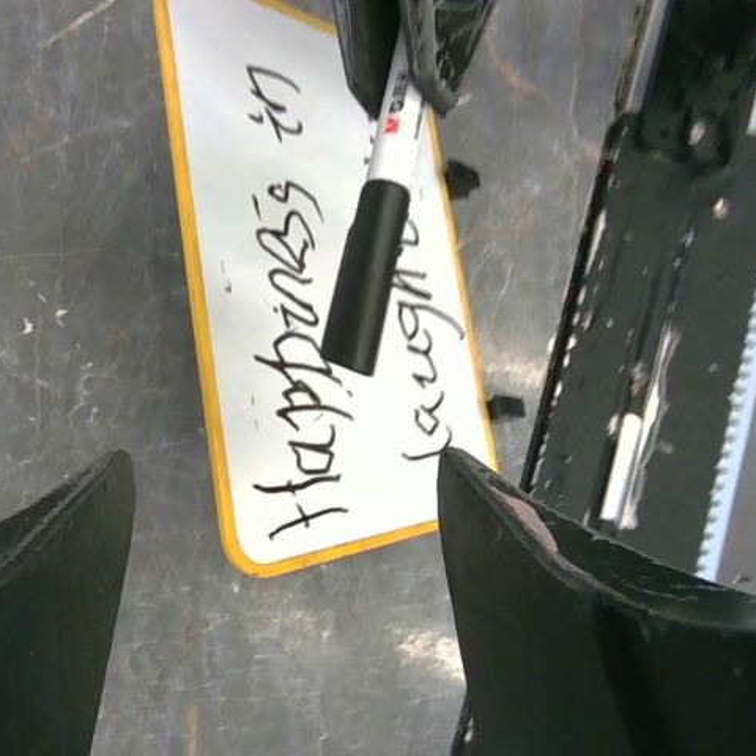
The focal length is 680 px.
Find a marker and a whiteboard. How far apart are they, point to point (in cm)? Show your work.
Marker: pixel (363, 292), depth ≈ 13.9 cm
Whiteboard: pixel (329, 437), depth ≈ 33.8 cm
Gap in the image plane ≈ 4.6 cm
Depth gap = 33.8 - 13.9 = 19.9 cm
Straight-line distance = √(gap in the image plane² + depth gap²) = √(4.6² + 19.9²) = 20.4 cm
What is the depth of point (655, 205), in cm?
46.7
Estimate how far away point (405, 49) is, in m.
0.14
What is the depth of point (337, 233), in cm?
37.0
